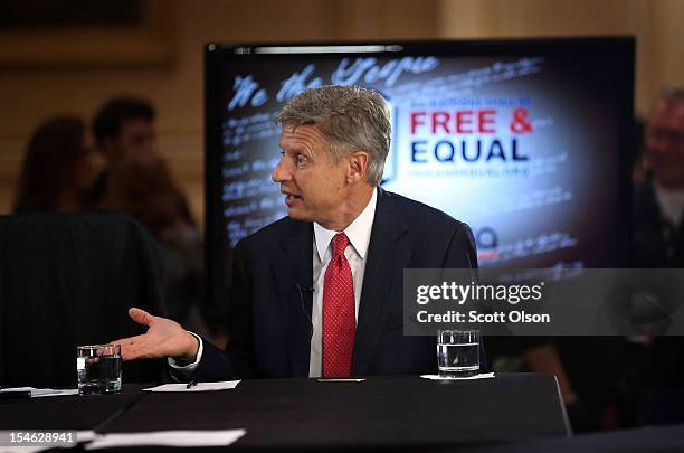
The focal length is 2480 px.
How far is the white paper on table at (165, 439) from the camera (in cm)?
345.9
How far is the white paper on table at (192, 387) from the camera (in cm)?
468.0
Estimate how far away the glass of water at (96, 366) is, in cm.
454.7
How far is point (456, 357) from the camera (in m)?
4.660
